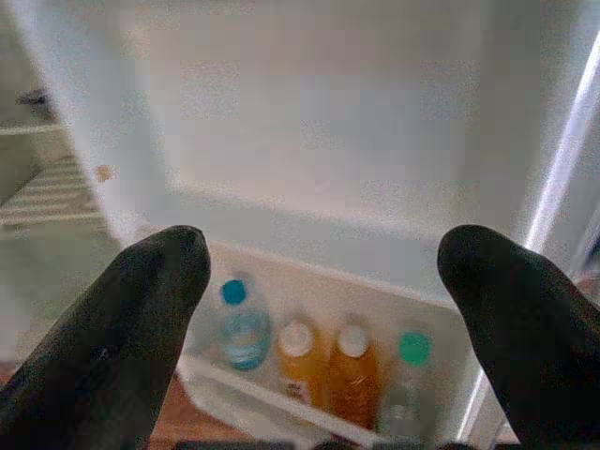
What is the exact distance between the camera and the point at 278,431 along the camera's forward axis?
1.507ft

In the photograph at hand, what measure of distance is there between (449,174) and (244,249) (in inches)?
6.33

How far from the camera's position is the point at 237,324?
0.44 m

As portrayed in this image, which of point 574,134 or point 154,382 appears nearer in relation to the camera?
point 154,382

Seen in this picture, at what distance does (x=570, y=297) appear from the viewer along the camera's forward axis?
0.224ft

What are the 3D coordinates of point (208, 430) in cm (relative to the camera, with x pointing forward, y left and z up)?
(59.2, 14.5, -31.7)

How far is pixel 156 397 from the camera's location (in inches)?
2.85

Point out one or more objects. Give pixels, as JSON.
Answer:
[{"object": "green-capped bottle", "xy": [410, 375]}, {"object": "blue-capped water bottle", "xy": [242, 329]}]

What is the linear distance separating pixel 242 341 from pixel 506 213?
12.71 inches

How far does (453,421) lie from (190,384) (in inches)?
12.02

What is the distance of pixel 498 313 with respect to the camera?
80 millimetres

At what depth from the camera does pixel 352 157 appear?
0.27 meters

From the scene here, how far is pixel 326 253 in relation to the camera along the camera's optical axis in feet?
0.93

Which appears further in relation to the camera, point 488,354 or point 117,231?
point 117,231

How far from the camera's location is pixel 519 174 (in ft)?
0.68

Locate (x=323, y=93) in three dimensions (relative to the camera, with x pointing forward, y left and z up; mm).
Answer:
(253, -15, 89)

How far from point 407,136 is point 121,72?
230 millimetres

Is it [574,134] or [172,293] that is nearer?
[172,293]
